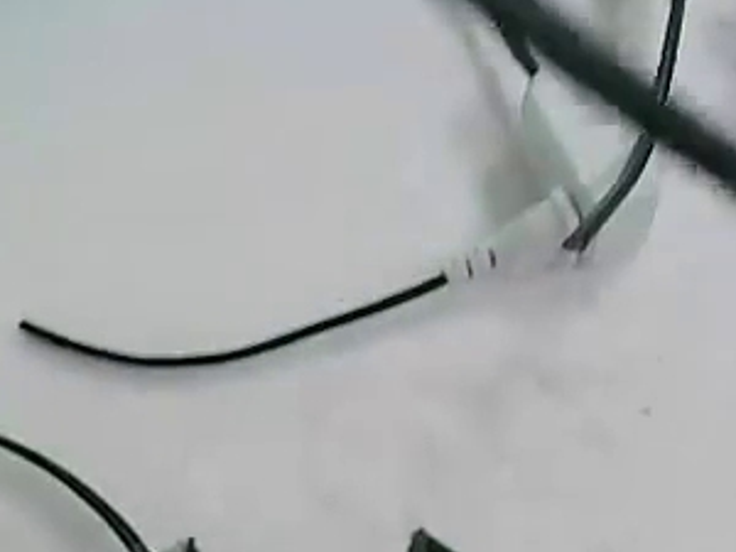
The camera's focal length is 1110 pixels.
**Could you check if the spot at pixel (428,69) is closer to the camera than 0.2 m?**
no

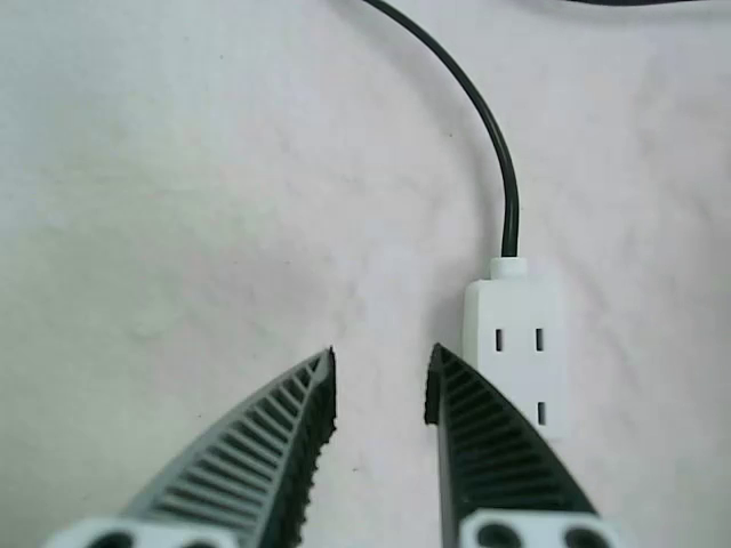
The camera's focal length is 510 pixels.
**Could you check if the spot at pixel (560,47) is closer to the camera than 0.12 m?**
no

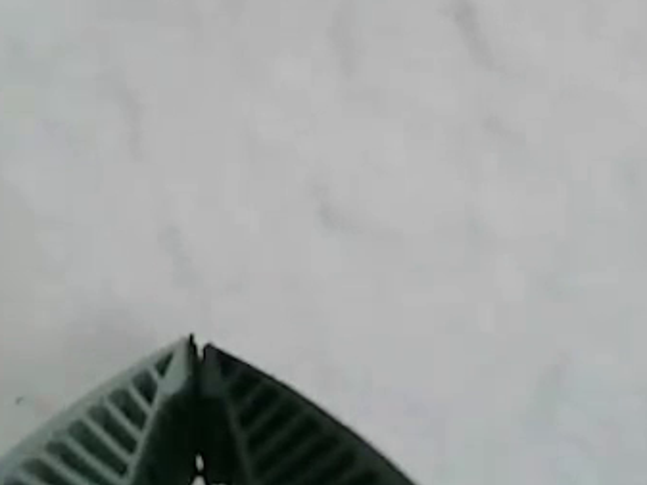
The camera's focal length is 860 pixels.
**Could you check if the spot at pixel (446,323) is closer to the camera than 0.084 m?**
no

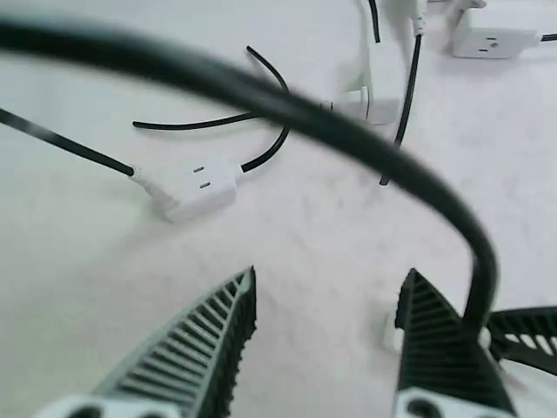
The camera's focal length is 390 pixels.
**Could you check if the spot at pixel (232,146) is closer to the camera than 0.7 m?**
yes

